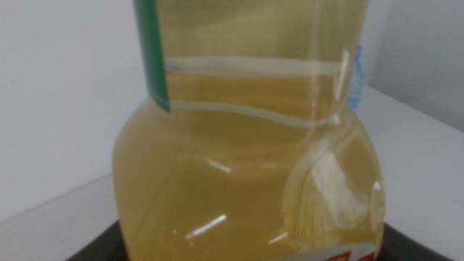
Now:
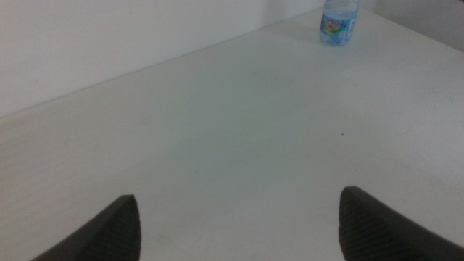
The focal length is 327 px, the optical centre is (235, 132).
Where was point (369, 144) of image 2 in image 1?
out of view
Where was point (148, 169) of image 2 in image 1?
out of view
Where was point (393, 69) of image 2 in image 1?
[419, 178]
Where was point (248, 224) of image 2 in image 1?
out of view
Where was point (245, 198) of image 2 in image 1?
out of view
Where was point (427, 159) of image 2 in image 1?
out of view
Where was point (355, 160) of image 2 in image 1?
out of view
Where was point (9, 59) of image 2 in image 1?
out of view
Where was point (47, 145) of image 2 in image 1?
out of view
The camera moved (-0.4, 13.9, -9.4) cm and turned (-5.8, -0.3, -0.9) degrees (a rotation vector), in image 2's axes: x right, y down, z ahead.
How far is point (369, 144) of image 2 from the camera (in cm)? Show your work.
Same point in image 1: out of view, so can't triangulate
Depth by eye ≈ 47.2 cm
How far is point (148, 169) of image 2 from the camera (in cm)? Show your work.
Same point in image 1: out of view, so can't triangulate
Depth by eye ≈ 45.6 cm
